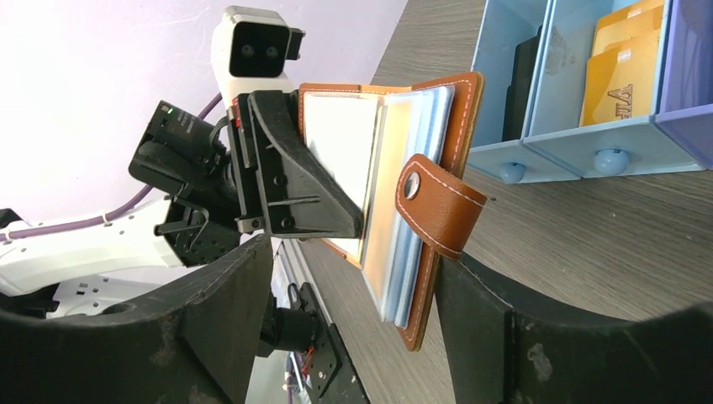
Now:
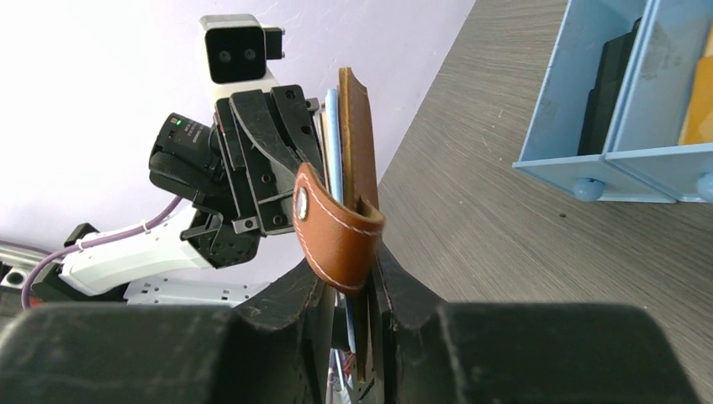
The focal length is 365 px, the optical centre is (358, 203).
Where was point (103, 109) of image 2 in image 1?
[13, 119]
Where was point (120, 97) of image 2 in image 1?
[34, 105]
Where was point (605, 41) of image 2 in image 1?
[517, 44]
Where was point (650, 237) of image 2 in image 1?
[564, 210]
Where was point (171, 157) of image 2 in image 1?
moved
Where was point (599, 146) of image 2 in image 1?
[518, 134]
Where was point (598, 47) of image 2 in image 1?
[511, 49]
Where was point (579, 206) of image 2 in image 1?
[506, 189]
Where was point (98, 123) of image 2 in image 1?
[7, 135]
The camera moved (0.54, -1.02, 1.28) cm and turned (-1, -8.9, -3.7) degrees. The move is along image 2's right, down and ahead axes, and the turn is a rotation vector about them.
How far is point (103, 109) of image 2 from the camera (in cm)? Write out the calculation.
Match in image 1: (13, 119)
Lens distortion: small
Without the rotation = (13, 119) rotated by (1, 8.9, 3.7) degrees = (111, 105)
Shift in x = 111 - 103 = 8 px, too small to triangulate
Estimated depth: about 64.7 cm
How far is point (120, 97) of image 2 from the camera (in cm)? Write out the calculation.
Match in image 1: (34, 105)
Lens distortion: small
Without the rotation = (34, 105) rotated by (1, 8.9, 3.7) degrees = (129, 93)
Shift in x = 129 - 120 = 9 px, too small to triangulate
Estimated depth: about 64.4 cm
